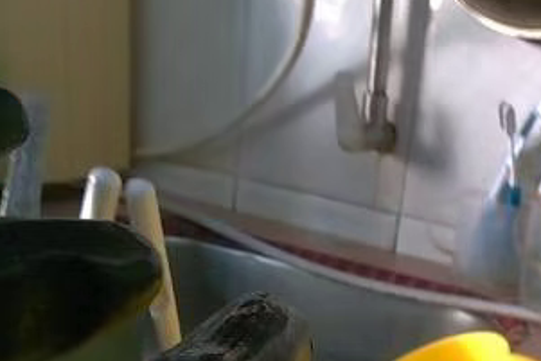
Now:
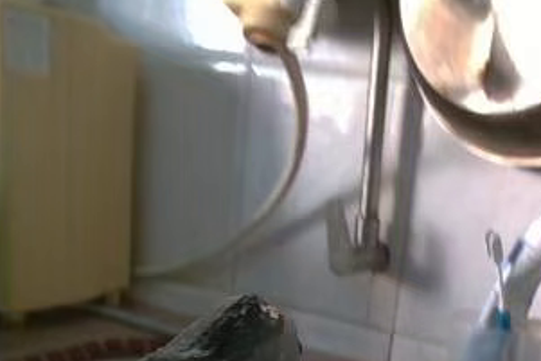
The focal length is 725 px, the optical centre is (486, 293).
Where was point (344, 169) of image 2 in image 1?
[351, 43]
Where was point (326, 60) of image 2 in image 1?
out of view
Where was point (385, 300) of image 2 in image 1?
[392, 181]
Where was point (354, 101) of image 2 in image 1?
out of view
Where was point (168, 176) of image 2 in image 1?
[167, 53]
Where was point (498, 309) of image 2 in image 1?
[509, 184]
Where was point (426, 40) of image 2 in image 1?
out of view
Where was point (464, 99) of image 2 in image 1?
out of view
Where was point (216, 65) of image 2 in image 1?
out of view
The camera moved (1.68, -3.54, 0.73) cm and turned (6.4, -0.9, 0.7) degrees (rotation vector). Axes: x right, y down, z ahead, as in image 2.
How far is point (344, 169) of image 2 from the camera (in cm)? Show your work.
In image 1: (351, 43)
Lens distortion: small
With the camera's turn undone = (351, 43) rotated by (-6.4, 0.9, -0.7) degrees = (364, 133)
Disparity in y = 133 − 169 = -36 px
Pixels from centre = 133 − 293 = -160 px
Depth = (focal length × move down − pixels from centre × move ahead) / disparity = (725 × (-3.54) − (-160) × 0.73) / (-36) = (-2566.5 − (-116.8)) / (-36) = -2449.7 / (-36) = 68.0 cm
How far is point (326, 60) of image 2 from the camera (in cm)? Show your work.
In image 1: out of view, so can't triangulate
Depth by eye ≈ 68.0 cm
